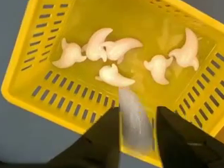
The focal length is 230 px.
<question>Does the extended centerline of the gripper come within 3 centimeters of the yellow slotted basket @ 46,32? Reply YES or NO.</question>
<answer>NO</answer>
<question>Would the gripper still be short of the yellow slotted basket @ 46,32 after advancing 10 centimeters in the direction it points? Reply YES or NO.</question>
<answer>NO</answer>
